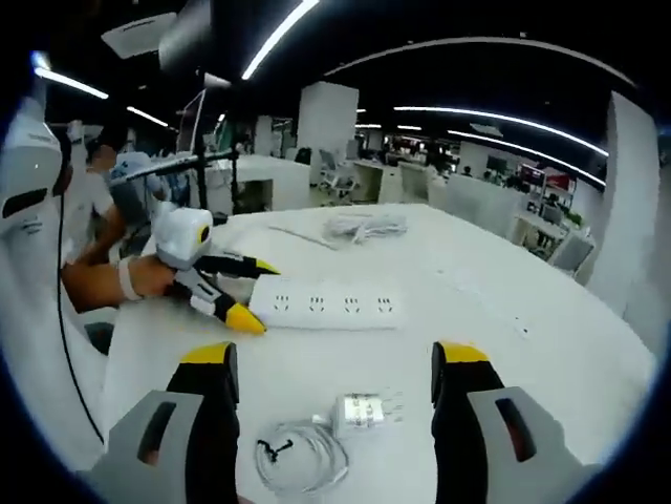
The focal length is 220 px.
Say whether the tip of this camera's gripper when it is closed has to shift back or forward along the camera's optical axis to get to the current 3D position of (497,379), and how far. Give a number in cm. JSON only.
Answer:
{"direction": "back", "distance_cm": 6.8}

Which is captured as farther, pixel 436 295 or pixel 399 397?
pixel 436 295

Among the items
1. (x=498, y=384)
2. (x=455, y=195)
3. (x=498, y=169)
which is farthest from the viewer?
(x=498, y=169)

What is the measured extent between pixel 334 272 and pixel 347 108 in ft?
17.293

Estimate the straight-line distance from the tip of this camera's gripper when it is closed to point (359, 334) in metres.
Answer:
0.156

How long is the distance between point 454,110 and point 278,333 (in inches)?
217.63

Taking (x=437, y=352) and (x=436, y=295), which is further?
(x=436, y=295)

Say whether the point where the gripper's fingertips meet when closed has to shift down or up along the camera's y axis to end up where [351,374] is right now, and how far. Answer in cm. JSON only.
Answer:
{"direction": "down", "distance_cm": 7.9}

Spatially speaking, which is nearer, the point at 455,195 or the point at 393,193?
the point at 455,195

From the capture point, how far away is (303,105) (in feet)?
14.499

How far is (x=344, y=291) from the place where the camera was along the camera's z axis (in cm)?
30.1

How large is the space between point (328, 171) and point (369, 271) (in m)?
3.608

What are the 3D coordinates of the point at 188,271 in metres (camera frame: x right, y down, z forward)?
(-0.187, 0.025, 0.236)

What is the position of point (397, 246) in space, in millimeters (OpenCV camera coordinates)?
(156, -13, 540)

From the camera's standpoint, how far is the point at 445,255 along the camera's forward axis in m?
0.521

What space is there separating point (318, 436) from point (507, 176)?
556.7 centimetres

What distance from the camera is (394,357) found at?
24.0 cm

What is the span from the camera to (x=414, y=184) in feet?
6.341

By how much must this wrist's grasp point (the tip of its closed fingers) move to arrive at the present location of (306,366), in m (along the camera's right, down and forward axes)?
(-0.043, 0.072, 0.092)

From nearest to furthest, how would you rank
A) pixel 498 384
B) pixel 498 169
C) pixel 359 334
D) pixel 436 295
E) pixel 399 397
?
pixel 498 384 < pixel 399 397 < pixel 359 334 < pixel 436 295 < pixel 498 169

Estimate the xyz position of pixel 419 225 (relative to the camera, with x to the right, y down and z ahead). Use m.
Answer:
(0.292, -0.090, 0.725)

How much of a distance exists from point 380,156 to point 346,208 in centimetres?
435.0

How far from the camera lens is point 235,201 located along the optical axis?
5.672ft

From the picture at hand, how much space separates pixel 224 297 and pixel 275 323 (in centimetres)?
7.1

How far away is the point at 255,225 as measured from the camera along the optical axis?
0.581m

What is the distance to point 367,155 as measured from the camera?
15.136ft

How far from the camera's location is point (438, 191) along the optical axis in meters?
1.710
